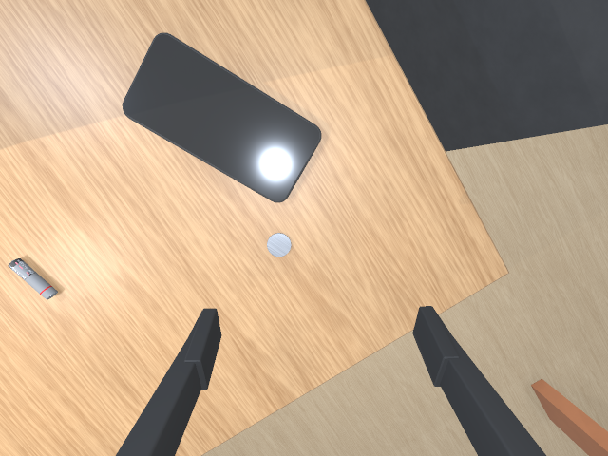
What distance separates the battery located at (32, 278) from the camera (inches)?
The distance between the lens and the battery located at (32, 278) is 11.0 inches.
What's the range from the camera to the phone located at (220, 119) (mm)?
The phone located at (220, 119) has a depth from the camera of 265 millimetres.
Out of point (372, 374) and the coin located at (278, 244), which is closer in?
Between the coin located at (278, 244) and point (372, 374), the nearer to the camera turns out to be the coin located at (278, 244).
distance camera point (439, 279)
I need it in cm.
Relative to the camera, point (439, 279) sits at a depth of 30.5 centimetres.
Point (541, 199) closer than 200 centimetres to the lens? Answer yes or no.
Yes
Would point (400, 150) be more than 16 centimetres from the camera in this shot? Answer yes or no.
Yes
